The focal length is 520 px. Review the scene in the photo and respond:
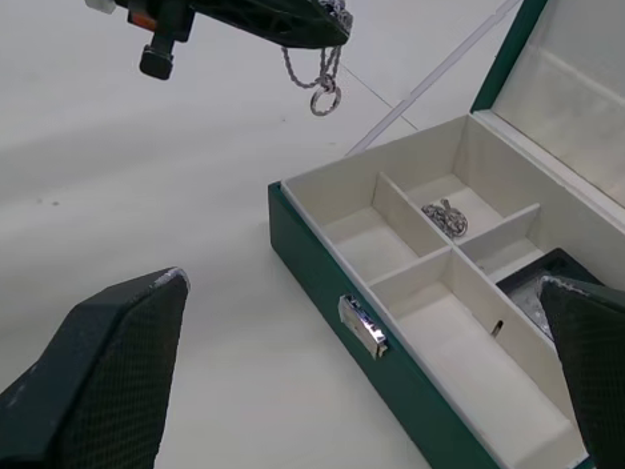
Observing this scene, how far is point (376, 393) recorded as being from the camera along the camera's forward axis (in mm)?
291

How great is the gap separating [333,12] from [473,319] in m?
0.197

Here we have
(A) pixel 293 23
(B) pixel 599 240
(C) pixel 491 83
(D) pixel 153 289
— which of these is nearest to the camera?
(D) pixel 153 289

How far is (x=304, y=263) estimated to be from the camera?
0.323 metres

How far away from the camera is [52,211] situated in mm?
389

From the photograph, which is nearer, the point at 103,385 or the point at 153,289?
the point at 103,385

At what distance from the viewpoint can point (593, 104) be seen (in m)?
0.327

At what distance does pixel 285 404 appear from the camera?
0.286 meters

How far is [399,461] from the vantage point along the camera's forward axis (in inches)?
10.43

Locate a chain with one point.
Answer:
(444, 216)

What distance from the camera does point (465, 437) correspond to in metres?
0.226

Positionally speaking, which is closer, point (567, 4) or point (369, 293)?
point (369, 293)

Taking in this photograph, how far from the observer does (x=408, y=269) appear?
1.018 feet

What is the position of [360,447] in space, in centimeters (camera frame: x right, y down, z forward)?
(2.5, 11.2, 27.0)

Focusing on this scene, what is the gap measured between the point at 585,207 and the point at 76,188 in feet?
1.195

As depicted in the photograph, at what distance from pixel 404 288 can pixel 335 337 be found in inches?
2.08

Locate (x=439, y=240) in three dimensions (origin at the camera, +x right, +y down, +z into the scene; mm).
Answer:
(81, 4, 333)

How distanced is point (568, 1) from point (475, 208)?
0.489ft
